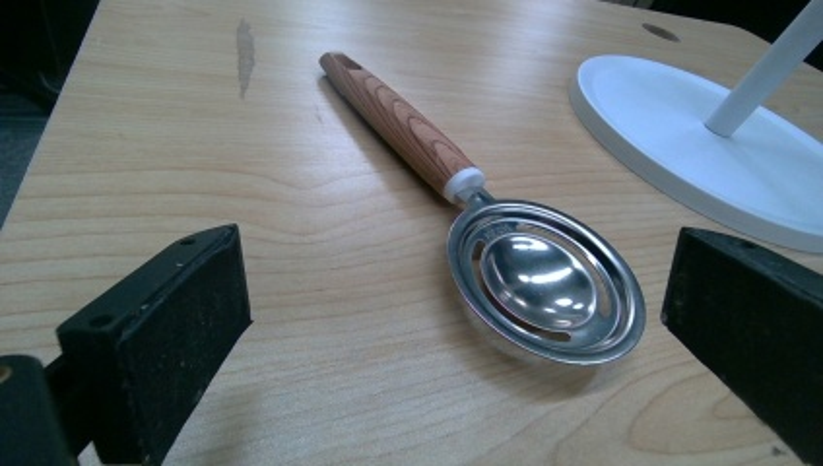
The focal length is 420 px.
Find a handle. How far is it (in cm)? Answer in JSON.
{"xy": [429, 152], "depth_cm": 17.7}
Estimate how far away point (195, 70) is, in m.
0.208
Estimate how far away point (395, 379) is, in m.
0.123
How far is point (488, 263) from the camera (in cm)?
14.7
